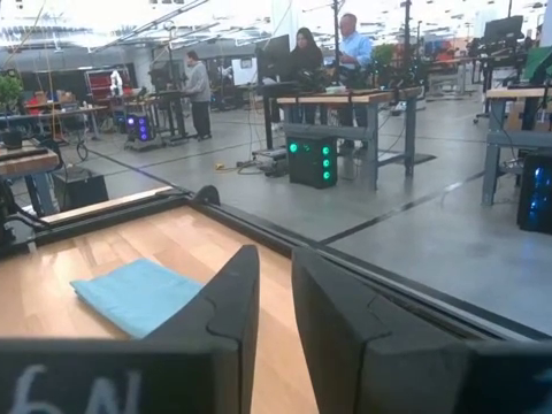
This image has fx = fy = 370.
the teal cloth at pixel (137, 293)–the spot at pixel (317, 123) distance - 3.5 m.
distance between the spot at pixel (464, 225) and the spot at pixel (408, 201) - 0.6 m.
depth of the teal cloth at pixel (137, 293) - 0.4 m.
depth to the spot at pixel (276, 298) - 0.4 m.
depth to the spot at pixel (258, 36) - 5.2 m.
